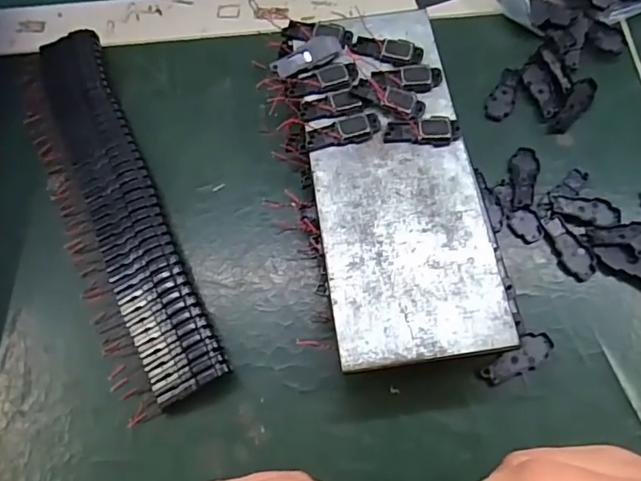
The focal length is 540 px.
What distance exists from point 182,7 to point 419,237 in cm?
24.4

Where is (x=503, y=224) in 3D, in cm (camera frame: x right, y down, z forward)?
(10.2, -0.9, 30.2)

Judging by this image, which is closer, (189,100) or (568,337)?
(568,337)

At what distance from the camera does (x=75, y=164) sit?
31.7cm

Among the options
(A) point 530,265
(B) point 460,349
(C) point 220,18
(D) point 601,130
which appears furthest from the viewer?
(C) point 220,18

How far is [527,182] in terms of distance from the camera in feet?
1.011

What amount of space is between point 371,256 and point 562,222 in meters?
0.116

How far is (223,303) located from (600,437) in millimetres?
198

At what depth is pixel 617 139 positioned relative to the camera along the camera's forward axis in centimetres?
31.9

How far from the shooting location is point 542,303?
283mm

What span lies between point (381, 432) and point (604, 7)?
29.8 centimetres

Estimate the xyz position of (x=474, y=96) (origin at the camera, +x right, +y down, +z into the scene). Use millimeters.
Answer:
(96, -89, 334)

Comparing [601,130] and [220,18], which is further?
[220,18]

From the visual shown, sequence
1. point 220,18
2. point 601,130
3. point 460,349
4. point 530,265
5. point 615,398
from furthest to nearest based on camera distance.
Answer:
point 220,18 > point 601,130 > point 530,265 > point 615,398 > point 460,349

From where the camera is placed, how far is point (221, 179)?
321 millimetres

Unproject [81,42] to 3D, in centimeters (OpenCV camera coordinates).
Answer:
(-15.3, -12.7, 34.6)

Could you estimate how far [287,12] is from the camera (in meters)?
0.368

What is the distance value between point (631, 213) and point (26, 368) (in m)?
0.336

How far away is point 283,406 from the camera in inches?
10.55

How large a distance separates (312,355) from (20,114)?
240 millimetres

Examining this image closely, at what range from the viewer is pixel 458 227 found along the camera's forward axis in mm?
260

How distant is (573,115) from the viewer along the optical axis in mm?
326

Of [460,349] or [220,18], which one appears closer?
[460,349]
